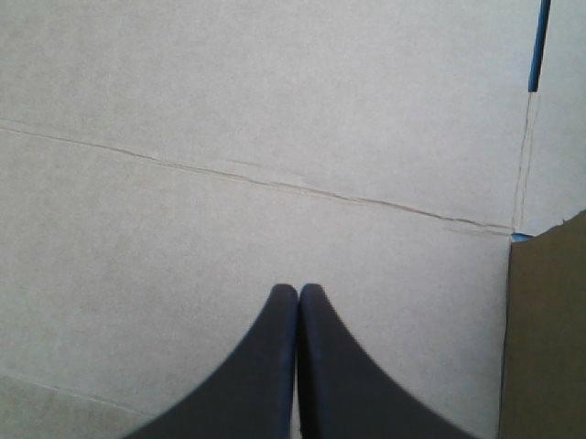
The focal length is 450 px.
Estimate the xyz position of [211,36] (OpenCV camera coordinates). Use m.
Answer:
(-0.038, -0.077, 0.215)

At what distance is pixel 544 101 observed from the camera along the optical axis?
196mm

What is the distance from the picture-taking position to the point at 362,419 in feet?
0.209

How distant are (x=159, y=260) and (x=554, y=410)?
0.157 meters

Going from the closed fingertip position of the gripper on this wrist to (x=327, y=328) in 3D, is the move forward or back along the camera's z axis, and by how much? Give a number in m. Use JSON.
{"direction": "back", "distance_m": 0.028}

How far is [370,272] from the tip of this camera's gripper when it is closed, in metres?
0.076

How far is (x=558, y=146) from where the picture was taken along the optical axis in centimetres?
19.2

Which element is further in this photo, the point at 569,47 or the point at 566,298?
the point at 569,47

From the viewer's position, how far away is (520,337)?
0.169 m

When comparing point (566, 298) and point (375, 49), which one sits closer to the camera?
point (566, 298)

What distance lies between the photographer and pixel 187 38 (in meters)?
0.216

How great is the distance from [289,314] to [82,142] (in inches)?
6.24

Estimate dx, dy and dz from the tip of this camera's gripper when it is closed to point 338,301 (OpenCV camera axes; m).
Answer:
(0.018, 0.011, 0.068)

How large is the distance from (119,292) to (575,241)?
177 millimetres

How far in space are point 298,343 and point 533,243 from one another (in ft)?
0.379

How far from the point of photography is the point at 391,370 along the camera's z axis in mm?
184

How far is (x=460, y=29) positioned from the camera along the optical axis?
20.4 cm

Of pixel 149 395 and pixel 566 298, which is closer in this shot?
pixel 566 298

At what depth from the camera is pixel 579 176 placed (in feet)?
0.622

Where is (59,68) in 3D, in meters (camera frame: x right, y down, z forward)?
(-0.112, -0.063, 0.220)

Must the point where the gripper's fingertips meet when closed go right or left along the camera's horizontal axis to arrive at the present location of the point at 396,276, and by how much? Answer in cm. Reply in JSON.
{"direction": "right", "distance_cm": 4.2}

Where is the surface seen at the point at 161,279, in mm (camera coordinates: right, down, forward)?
(-57, 36, 199)

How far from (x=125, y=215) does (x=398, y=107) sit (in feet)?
0.432

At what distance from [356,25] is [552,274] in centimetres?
13.2

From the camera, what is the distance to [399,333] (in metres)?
0.186
